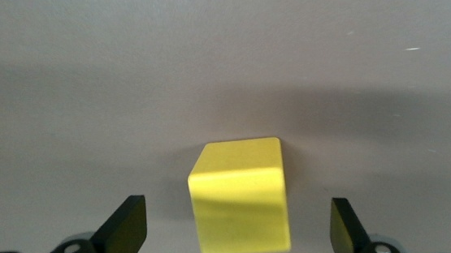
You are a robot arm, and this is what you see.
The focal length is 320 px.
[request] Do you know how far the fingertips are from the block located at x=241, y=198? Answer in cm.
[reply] 1.3
